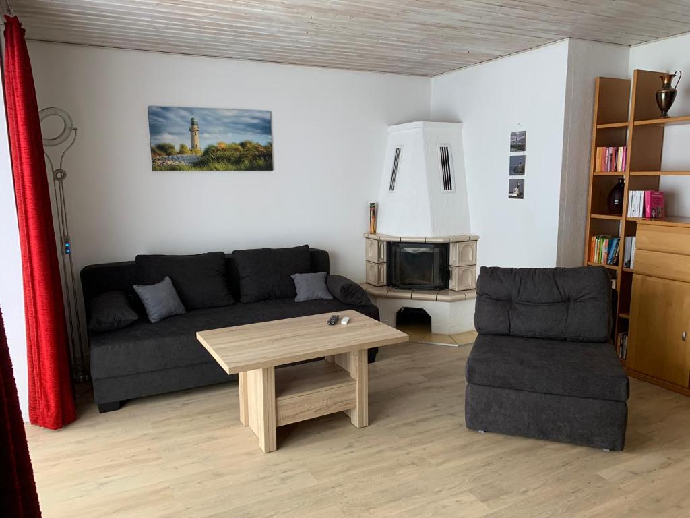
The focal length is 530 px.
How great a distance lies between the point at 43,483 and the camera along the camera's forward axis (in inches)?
106

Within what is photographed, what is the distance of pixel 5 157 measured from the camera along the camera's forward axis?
308cm

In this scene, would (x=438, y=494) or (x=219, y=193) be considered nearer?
(x=438, y=494)

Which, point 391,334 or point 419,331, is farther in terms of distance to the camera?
point 419,331

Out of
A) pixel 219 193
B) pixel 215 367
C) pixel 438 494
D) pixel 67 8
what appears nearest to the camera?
pixel 438 494

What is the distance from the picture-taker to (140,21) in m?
3.48

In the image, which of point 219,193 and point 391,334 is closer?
point 391,334

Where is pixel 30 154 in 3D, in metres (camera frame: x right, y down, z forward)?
(-1.81, -0.60, 3.07)

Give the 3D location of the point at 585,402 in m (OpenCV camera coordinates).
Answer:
(1.31, 0.78, 2.91)

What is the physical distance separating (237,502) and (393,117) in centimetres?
397

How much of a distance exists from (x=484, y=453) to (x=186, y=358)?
2010 millimetres

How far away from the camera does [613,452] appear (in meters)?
2.94

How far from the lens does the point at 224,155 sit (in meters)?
4.66

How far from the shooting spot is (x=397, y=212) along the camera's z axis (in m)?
5.20

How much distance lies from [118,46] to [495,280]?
333 centimetres

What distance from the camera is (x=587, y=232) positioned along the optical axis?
4.34 m

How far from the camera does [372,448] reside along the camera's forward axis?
3018 millimetres

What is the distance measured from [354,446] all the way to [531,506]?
994 millimetres

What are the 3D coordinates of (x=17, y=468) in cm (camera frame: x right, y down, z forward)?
(-58, 37, 95)

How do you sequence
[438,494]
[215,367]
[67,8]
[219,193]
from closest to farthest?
[438,494], [67,8], [215,367], [219,193]

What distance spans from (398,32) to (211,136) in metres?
1.80

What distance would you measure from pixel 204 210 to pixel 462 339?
8.49 ft

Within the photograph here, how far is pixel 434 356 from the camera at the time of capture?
4.52 metres
